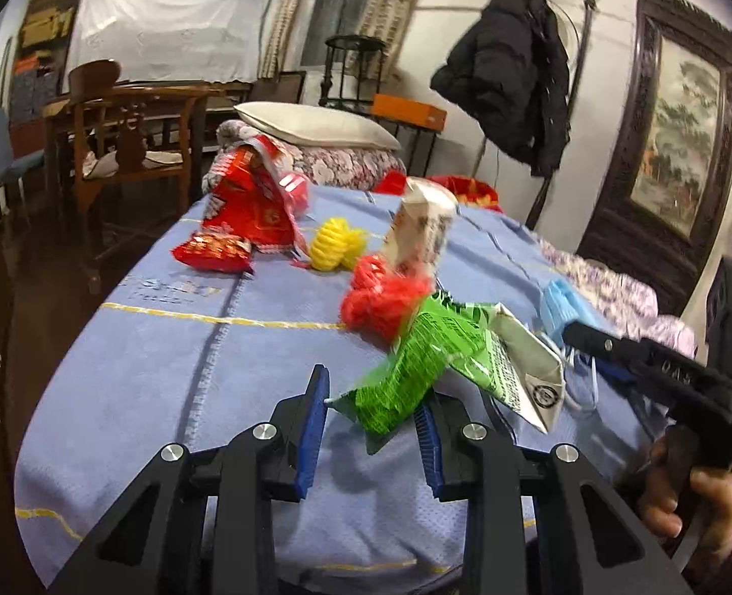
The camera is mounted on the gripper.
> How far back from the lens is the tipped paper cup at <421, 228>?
20.3 cm.
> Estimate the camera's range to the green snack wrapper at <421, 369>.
9.3 cm.
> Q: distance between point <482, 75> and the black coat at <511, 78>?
9.2 cm.
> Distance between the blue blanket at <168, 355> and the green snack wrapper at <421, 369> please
13.7 cm.
